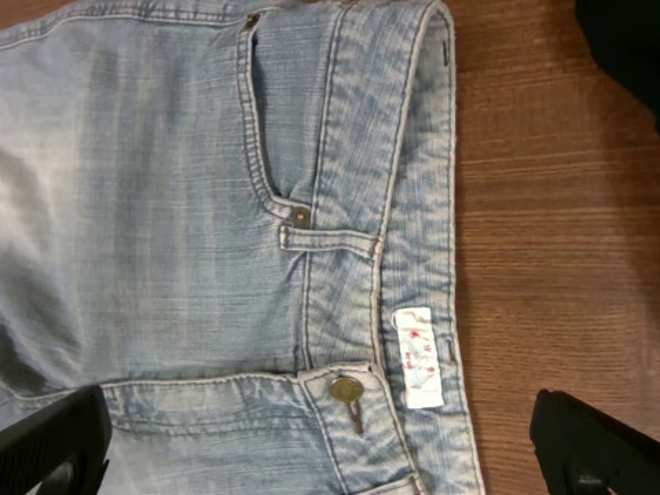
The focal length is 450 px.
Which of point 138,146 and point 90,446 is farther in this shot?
point 138,146

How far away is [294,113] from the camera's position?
0.239 meters

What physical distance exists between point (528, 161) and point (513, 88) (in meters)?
0.037

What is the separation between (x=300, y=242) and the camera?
24.3cm

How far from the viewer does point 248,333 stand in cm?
25.1

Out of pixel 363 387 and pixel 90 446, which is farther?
pixel 363 387

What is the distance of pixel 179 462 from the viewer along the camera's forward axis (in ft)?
0.869

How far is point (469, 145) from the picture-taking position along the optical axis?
224 mm

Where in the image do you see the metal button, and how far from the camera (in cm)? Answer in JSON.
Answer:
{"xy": [345, 389], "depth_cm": 23.1}

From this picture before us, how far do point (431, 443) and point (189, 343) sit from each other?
0.477 ft

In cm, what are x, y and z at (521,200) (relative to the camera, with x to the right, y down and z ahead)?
(9.4, -2.3, 21.7)

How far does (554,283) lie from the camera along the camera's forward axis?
0.699 feet

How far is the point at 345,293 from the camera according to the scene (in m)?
0.234

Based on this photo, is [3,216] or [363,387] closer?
[363,387]

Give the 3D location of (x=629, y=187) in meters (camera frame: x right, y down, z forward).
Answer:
(0.138, -0.028, 0.204)

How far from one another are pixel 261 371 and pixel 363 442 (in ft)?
0.218

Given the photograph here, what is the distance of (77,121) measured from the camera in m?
0.280
